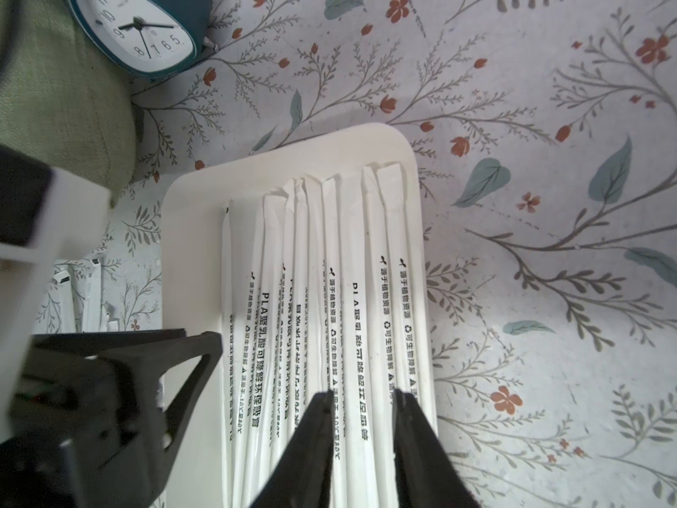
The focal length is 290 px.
**Question:** From the tips of the fingers, how far forward along the approach axis is the floral-print table cover @ x=575, y=113?
A) 21.5 centimetres B) 10.5 centimetres
**Answer:** B

**Question:** Find the distance between the clock @ x=147, y=34 and the camera.
A) 22.9 centimetres B) 36.2 centimetres
**Answer:** A

**Question:** Q: Based on the wrist camera image, which vertical direction must the end effector shift to point directly at the floral-print table cover @ x=575, y=113?
A) down B) up
**Answer:** B

**Question:** What left-right and up-down translation of the end effector aligns it with the clock @ x=147, y=34, leaving depth alone?
A) left 17.6 centimetres; down 13.1 centimetres B) left 17.6 centimetres; up 13.1 centimetres C) right 17.6 centimetres; up 13.1 centimetres D) right 17.6 centimetres; down 13.1 centimetres
**Answer:** B

